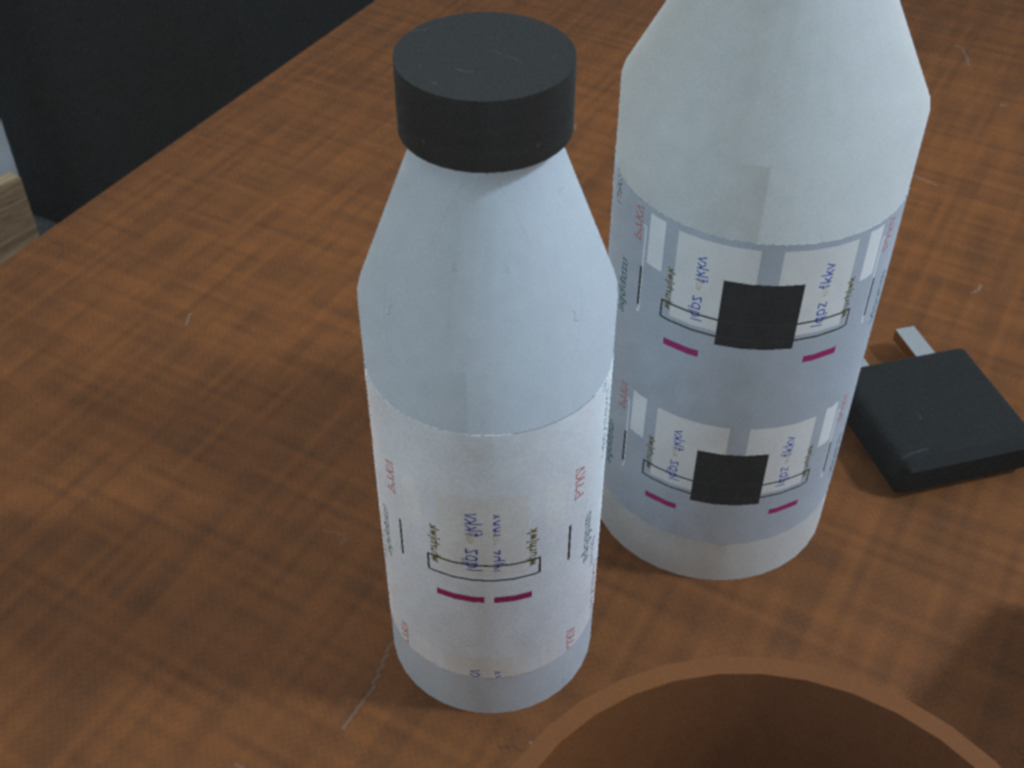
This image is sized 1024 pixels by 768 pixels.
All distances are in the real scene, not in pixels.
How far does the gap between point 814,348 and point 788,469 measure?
0.039m

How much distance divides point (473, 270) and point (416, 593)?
89 millimetres

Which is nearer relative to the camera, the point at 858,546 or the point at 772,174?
the point at 772,174

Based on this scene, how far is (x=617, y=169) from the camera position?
0.863ft

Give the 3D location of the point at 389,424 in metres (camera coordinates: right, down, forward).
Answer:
(-0.024, 0.008, 0.233)

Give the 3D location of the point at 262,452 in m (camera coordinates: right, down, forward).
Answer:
(-0.072, 0.020, 0.349)

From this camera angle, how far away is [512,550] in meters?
0.246

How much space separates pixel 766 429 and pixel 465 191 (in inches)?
4.34

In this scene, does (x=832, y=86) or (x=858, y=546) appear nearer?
(x=832, y=86)

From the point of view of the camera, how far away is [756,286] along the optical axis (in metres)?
0.249

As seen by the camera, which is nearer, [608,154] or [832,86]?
[832,86]

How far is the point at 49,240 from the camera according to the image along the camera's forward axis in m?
0.422

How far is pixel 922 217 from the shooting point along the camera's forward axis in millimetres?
434

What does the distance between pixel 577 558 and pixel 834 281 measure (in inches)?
3.13

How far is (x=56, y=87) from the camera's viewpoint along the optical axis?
144.3 centimetres

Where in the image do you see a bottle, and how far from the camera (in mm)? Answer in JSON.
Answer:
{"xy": [488, 365], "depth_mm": 212}

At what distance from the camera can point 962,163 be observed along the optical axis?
460mm

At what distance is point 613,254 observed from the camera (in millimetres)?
276
